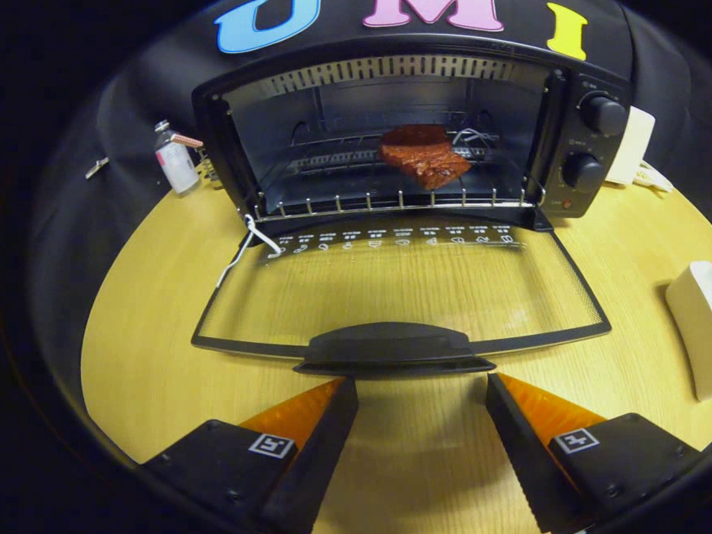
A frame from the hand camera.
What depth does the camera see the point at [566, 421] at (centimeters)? 6.1
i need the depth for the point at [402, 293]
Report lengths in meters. 0.197
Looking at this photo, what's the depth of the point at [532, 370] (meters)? 0.133
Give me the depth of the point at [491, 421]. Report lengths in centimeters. 11.8
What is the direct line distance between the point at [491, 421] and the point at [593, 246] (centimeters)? 21.9
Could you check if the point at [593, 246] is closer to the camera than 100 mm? no
